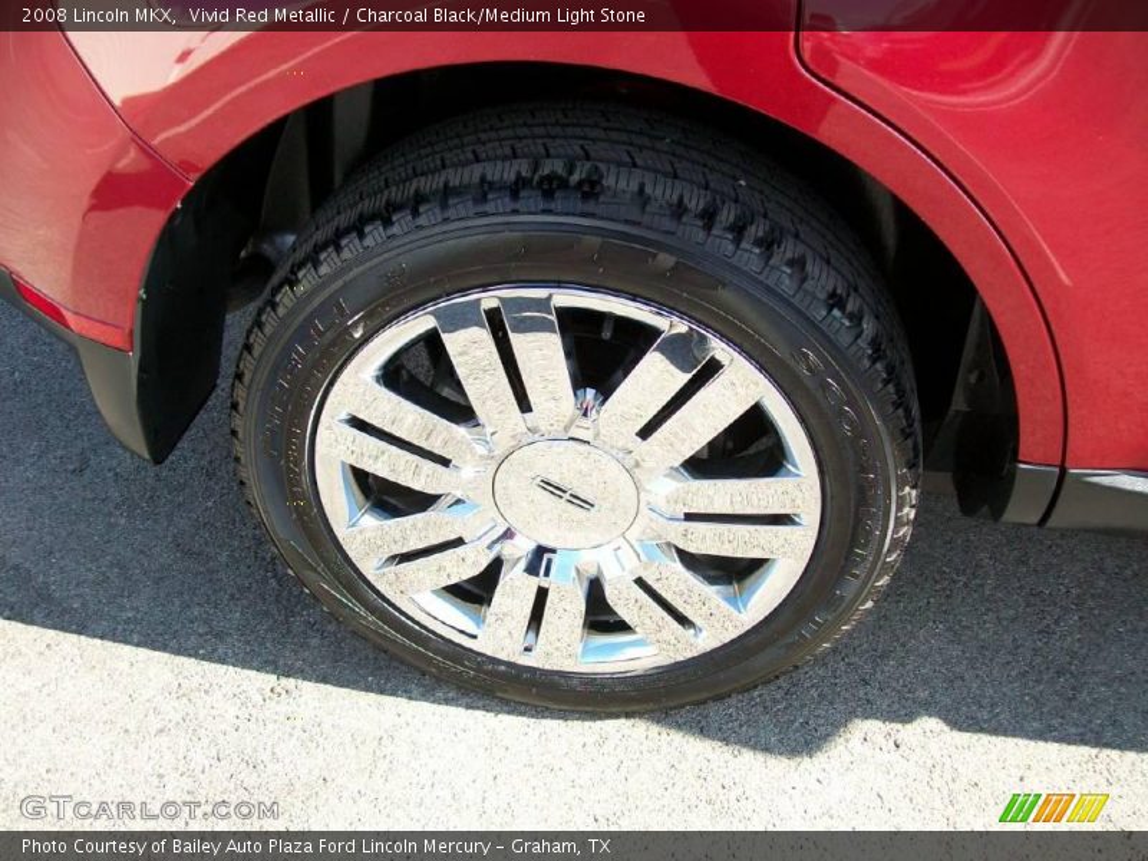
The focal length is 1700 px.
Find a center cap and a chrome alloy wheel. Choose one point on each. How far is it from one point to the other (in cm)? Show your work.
Center cap: at (566, 494), depth ~ 180.2 cm
Chrome alloy wheel: at (568, 480), depth ~ 178.9 cm
Offset across the image ~ 1.6 cm
Depth offset = 180.2 - 178.9 = 1.3 cm
Distance = sqrt(offset across the image**2 + depth offset**2) = sqrt(1.6**2 + 1.3**2) = 2.1 cm
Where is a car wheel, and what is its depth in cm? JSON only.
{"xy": [583, 409], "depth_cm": 174.4}
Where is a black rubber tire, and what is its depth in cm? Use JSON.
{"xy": [612, 243], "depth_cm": 162.3}
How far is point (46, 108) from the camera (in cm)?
165.0
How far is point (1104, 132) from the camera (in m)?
1.501
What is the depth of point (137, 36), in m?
1.581
